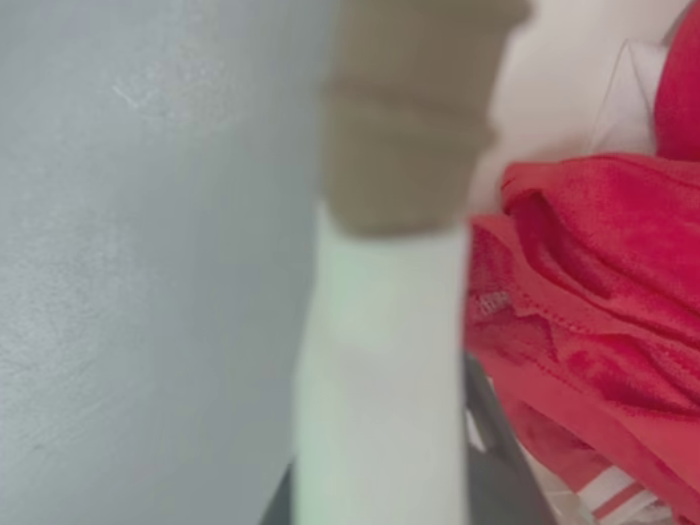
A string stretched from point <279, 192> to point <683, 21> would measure 138mm.
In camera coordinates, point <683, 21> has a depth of 202mm.
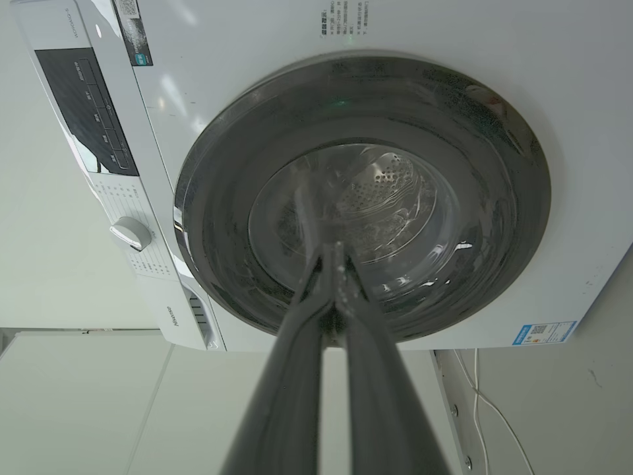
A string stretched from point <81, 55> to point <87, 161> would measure 139mm.
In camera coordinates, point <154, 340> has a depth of 1328mm.
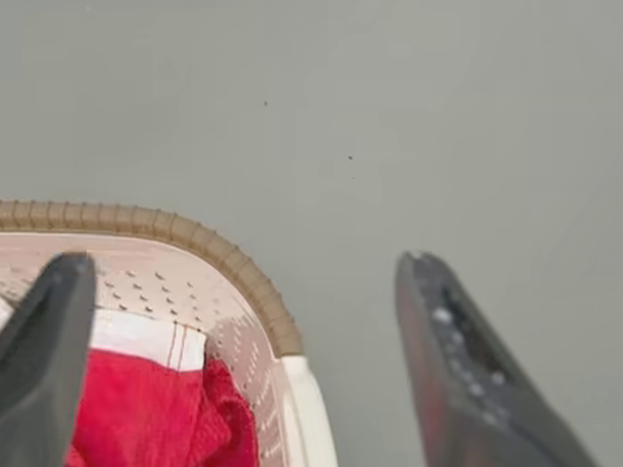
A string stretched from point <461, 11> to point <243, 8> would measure 142mm.
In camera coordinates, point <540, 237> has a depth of 459mm.
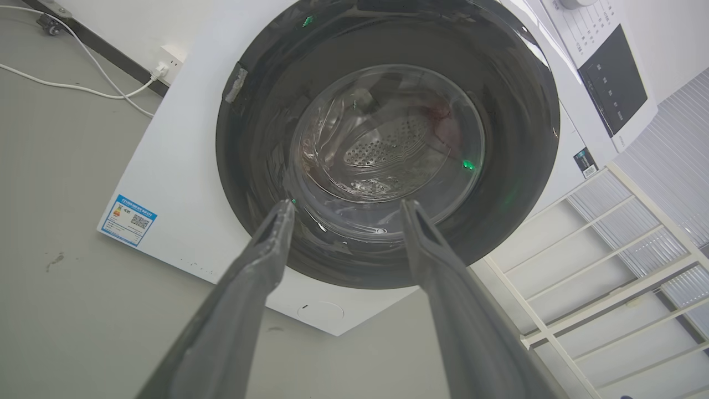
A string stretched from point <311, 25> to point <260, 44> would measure 65mm.
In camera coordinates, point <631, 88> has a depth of 415mm.
